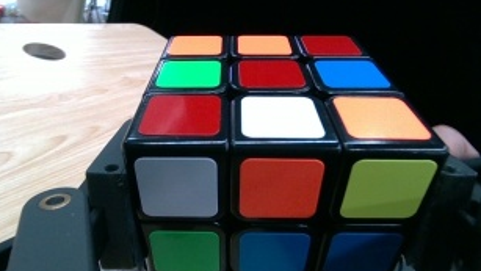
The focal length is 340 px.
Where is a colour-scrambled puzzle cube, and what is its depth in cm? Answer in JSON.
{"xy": [285, 154], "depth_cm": 6.8}
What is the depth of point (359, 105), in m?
0.077
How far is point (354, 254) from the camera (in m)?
0.081
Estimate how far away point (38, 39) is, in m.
0.453
